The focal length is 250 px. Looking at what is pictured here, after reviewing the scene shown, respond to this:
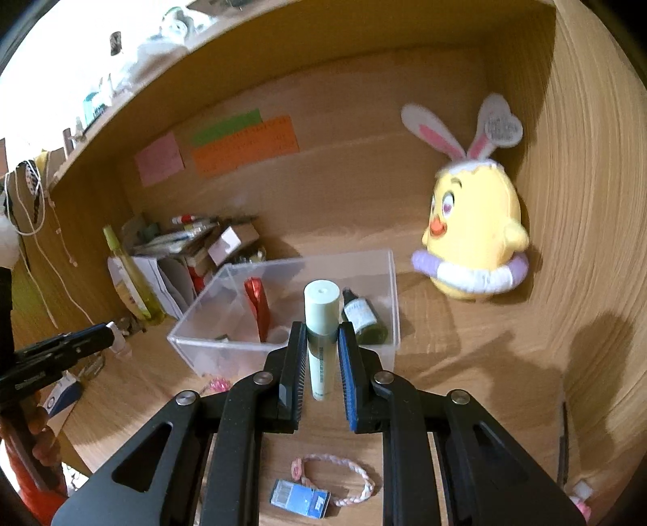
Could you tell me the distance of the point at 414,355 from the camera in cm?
25.7

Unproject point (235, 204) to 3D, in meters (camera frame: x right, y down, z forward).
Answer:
(-0.159, -0.122, 0.449)

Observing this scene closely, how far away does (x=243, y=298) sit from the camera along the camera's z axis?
16.05 inches

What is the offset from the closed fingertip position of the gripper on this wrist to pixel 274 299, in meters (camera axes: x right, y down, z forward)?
(-0.073, 0.014, 0.272)

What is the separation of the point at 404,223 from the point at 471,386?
0.923 feet

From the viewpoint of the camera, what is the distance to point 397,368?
25.0 cm

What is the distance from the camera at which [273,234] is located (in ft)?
1.529

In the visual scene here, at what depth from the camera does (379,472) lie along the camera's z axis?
156mm

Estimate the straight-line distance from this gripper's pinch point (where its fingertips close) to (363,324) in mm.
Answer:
141

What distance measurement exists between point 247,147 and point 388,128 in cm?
23.6

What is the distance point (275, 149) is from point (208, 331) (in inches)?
11.98

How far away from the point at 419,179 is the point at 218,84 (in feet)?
1.085

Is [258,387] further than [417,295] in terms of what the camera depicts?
No

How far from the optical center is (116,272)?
407 millimetres

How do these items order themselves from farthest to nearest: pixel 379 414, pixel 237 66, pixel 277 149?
pixel 277 149
pixel 237 66
pixel 379 414

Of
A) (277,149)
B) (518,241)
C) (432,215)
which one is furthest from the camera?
(277,149)

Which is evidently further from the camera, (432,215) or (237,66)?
(432,215)

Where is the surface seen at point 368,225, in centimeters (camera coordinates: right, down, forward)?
(8.6, -7.4, 41.8)

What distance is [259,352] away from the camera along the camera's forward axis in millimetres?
228

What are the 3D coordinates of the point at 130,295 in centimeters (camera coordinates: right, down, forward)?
(-38.3, 5.6, 40.0)

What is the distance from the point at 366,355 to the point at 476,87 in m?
0.402

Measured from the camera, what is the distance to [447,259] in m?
0.259

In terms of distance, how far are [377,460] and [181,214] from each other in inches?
21.92

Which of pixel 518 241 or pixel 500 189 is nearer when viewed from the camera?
pixel 518 241

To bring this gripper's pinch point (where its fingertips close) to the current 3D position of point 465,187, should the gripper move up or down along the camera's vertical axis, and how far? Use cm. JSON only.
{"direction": "up", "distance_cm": 12.9}

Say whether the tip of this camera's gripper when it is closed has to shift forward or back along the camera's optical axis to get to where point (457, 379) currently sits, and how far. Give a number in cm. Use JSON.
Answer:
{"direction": "forward", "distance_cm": 8.3}

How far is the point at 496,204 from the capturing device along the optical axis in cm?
21.3
